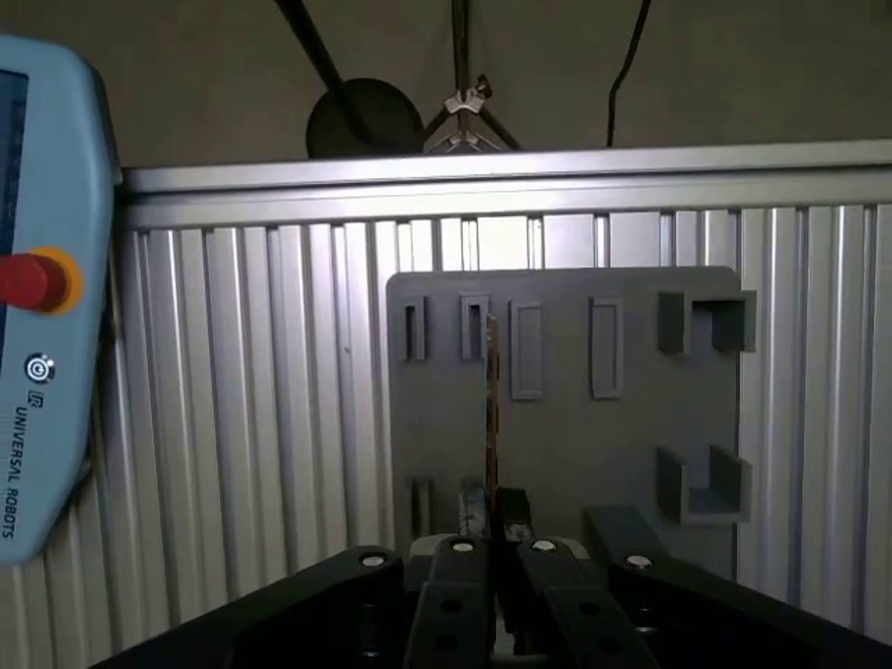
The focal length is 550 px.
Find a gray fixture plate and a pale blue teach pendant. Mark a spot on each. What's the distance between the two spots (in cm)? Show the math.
Gray fixture plate: at (556, 445), depth ≈ 33.1 cm
Pale blue teach pendant: at (48, 349), depth ≈ 30.2 cm
Gap in the image plane ≈ 29.3 cm
Depth gap = 33.1 − 30.2 = 2.9 cm
Distance = √(gap in the image plane² + depth gap²) = √(29.3² + 2.9²) = 29.4 cm
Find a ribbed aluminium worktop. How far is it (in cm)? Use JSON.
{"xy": [252, 418], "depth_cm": 34.3}
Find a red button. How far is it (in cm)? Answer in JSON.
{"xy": [31, 279], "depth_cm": 27.8}
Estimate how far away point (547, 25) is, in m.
1.161
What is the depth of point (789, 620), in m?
0.088
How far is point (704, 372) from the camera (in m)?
0.326
